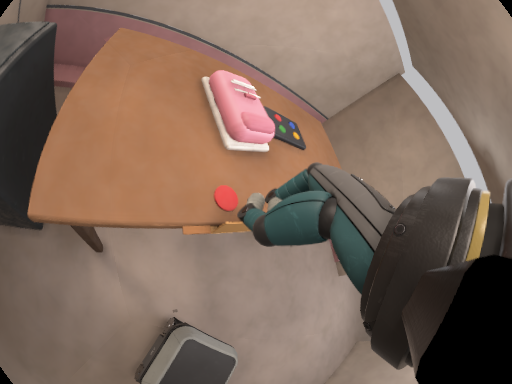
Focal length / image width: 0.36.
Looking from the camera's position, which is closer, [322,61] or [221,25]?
[221,25]

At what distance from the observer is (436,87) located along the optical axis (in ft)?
4.020

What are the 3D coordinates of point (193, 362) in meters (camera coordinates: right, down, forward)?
(-0.289, 0.787, 0.572)

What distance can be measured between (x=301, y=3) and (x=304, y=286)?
2451 mm

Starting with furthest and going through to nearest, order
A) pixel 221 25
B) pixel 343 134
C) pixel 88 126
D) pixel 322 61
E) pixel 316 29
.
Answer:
pixel 343 134 > pixel 322 61 > pixel 316 29 > pixel 221 25 > pixel 88 126

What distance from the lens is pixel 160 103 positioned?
0.382 meters

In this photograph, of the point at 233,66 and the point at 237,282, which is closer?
the point at 237,282

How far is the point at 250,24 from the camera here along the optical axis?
1.022m

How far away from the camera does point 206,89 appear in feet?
1.628

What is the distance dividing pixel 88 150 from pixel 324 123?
2674 mm

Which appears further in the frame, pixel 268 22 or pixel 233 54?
pixel 233 54

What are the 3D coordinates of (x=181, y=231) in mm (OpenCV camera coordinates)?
(-465, 247, 1086)

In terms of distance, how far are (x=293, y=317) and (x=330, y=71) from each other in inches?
95.15

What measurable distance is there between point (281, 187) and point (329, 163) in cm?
92.5

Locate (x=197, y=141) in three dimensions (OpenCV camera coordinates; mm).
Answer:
(-139, -120, 417)

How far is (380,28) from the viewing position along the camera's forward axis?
1.001m

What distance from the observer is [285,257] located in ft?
5.223

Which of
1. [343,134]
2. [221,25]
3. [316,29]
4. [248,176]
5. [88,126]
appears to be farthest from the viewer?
[343,134]

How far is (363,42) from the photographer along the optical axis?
119.4 cm

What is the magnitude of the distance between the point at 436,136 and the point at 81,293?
3.127 meters

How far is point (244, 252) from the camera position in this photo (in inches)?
52.56

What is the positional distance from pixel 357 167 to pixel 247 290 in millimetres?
1839

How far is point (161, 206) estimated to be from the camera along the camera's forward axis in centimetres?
30.3
